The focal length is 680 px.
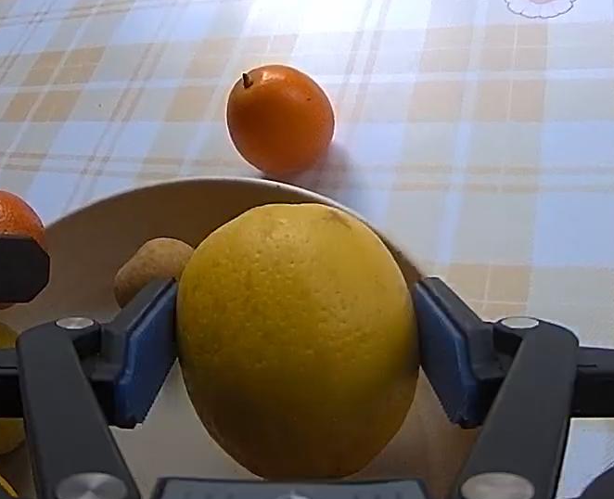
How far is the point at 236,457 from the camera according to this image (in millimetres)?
128

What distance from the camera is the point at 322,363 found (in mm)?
114

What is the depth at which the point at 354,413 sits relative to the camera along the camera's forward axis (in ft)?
0.39

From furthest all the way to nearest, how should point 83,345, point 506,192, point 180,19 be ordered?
point 180,19
point 506,192
point 83,345

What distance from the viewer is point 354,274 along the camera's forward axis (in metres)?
0.12

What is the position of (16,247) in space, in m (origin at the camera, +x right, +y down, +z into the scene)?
(-0.078, 0.001, 0.175)

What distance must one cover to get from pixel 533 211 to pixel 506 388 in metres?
0.14

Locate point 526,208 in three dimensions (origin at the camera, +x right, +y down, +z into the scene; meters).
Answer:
(0.068, -0.011, 0.208)

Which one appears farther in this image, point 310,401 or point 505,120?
point 505,120

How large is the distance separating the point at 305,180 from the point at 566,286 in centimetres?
9.8

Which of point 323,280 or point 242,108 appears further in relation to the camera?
point 242,108

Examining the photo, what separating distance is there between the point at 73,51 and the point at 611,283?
28.0 cm

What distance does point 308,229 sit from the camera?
0.12 meters

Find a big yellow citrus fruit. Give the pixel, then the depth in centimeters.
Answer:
[298, 340], 11.4 centimeters

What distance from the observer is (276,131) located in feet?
0.73

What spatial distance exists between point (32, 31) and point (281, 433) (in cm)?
32.6

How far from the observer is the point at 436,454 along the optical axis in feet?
0.51

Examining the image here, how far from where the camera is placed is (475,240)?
20.8cm
